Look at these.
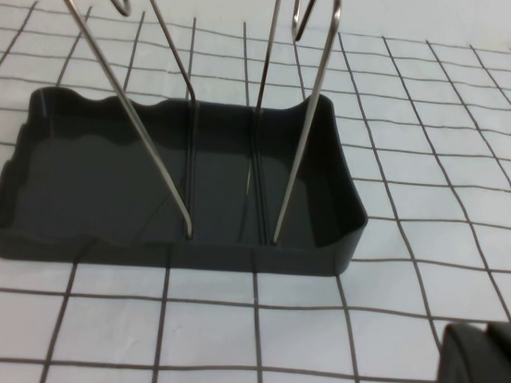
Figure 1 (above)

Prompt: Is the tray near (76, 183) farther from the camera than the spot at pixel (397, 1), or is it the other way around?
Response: The farther one is the spot at pixel (397, 1).

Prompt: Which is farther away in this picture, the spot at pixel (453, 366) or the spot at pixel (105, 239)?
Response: The spot at pixel (105, 239), I'd say.

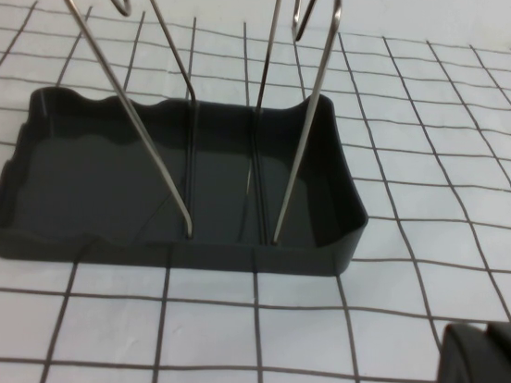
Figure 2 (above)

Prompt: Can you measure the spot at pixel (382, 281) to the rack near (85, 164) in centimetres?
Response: Roughly 20.2 cm in a straight line.

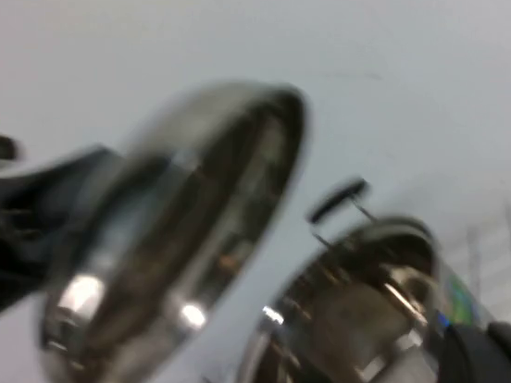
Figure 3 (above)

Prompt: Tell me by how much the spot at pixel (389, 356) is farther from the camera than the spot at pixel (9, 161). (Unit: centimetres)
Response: The spot at pixel (389, 356) is 22.0 cm farther back.

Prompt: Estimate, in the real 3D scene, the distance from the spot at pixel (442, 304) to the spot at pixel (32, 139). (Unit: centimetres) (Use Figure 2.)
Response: The distance is about 27.8 cm.

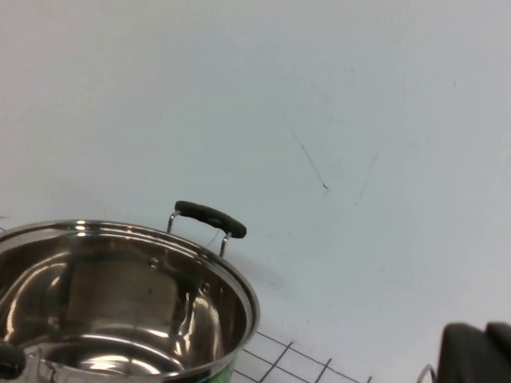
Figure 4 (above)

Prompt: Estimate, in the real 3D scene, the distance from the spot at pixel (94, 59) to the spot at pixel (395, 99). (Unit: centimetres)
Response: Around 34.0 cm, point to point.

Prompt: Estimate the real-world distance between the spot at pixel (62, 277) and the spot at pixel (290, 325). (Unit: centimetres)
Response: It comes to 26.9 cm.

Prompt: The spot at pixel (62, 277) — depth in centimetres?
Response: Around 49.9 cm.

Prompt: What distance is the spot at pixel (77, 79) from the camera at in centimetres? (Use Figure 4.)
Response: It's roughly 66.3 cm from the lens.

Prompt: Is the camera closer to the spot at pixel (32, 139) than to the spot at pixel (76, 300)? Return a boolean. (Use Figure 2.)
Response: false

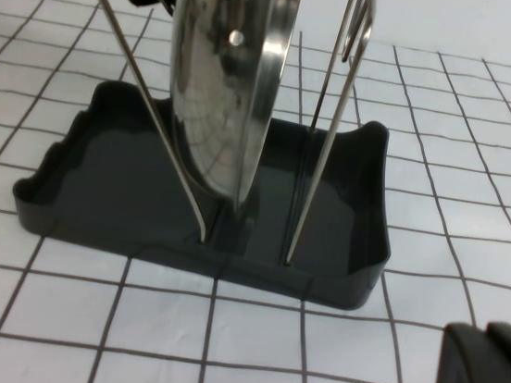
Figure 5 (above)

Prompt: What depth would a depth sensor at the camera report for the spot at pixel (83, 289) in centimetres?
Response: 29.2 cm, roughly.

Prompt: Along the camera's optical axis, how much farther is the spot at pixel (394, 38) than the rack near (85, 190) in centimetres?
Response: 22.2 cm.

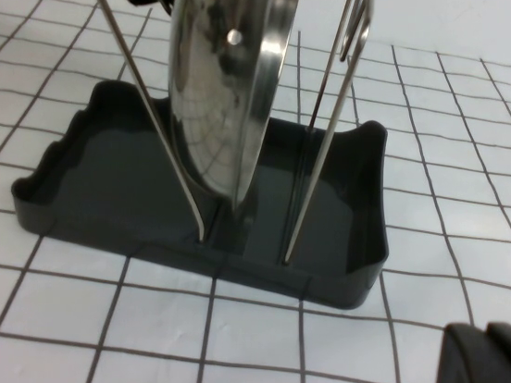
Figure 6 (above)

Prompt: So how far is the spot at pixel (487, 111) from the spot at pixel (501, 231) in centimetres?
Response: It's about 16.2 cm.

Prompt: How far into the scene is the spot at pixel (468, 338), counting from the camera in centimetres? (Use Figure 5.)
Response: The camera is 10.4 cm from the spot at pixel (468, 338).

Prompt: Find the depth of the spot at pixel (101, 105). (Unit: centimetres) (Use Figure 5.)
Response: That's 40.4 cm.

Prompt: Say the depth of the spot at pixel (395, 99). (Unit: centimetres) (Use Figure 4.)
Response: I'd estimate 52.8 cm.

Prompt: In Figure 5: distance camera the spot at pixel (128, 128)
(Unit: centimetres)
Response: The spot at pixel (128, 128) sits about 39.7 cm away.

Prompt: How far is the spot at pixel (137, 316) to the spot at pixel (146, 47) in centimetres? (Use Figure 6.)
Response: Looks like 28.4 cm.

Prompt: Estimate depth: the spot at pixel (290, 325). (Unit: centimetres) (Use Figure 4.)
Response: Around 64.6 cm.

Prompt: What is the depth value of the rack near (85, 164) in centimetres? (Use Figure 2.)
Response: 36.7 cm, roughly.

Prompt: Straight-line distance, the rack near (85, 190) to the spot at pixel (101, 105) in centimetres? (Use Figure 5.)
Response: The distance is about 8.6 cm.

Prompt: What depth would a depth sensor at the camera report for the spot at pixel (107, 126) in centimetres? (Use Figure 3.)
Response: Looks like 66.6 cm.

